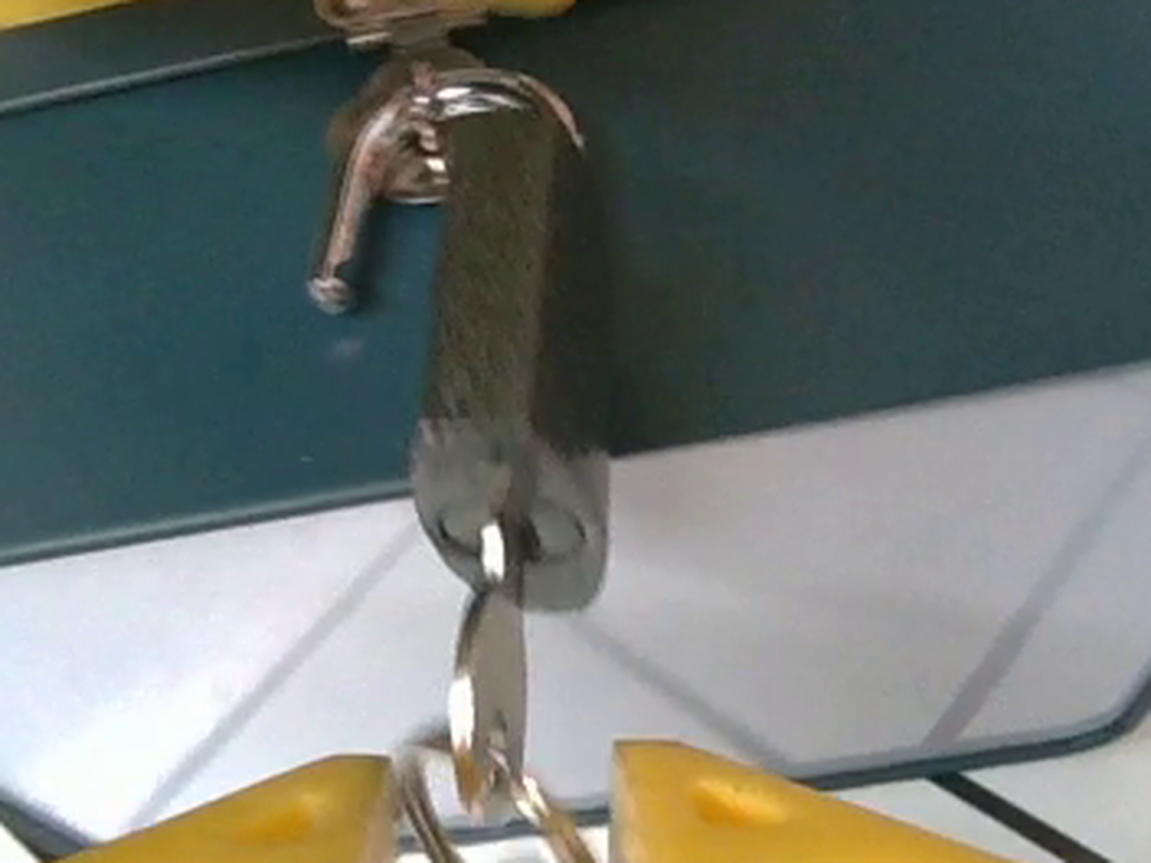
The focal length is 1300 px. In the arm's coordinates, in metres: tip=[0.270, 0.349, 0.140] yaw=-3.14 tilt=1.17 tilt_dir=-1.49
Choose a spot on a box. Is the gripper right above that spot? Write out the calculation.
Box: at (900, 201)
Spot straight below the gripper: below the image
Error right in the image ≈ 0.040 m
Error up in the image ≈ 0.056 m
Image right, in the arm's axes = (cos(yaw), sin(yaw)) = (cos(-3.14), sin(-3.14)) = (-1.000, -0.002)
Image up, in the arm's axes = (-sin(yaw), cos(yaw)) = (0.002, -1.000)
Move = error right · image right + error up · image up = 0.040 · (-1.000, -0.002) + 0.056 · (0.002, -1.000) = (-0.040, -0.056) m
Target = tip + move = (0.270, 0.349) + (-0.040, -0.056) = (0.230, 0.293) m
Distance to move = √((-0.040)² + (-0.056)²) = 0.069 m
Lined up (within 0.02 m)? 0.069 ≥ 0.02, so no
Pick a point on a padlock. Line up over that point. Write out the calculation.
Padlock: at (508, 348)
Spot straight below the gripper: below the image
Error right in the image ≈ 0.005 m
Error up in the image ≈ 0.029 m
Image right, in the arm's axes = (cos(yaw), sin(yaw)) = (cos(-3.14), sin(-3.14)) = (-1.000, -0.002)
Image up, in the arm's axes = (-sin(yaw), cos(yaw)) = (0.002, -1.000)
Move = error right · image right + error up · image up = 0.005 · (-1.000, -0.002) + 0.029 · (0.002, -1.000) = (-0.005, -0.029) m
Target = tip + move = (0.270, 0.349) + (-0.005, -0.029) = (0.265, 0.320) m
Distance to move = √((-0.005)² + (-0.029)²) = 0.029 m
Lined up already (within 0.02 m)? 0.029 ≥ 0.02, so no
